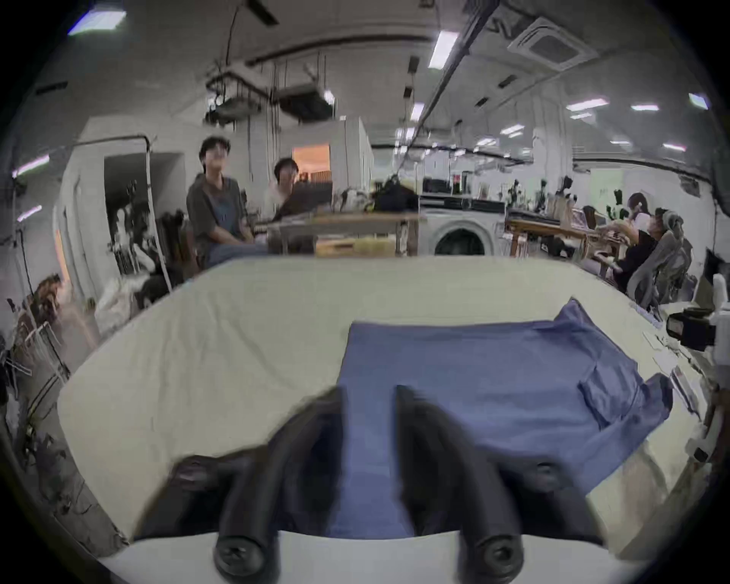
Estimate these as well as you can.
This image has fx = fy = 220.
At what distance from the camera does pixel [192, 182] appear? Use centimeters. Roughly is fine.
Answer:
317
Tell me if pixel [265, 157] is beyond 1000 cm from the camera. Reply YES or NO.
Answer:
NO.
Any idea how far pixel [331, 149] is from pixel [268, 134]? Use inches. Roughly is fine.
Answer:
71
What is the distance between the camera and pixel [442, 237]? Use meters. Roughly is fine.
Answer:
1.26
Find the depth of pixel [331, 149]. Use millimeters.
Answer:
5089
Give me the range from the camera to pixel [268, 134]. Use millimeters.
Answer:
4414
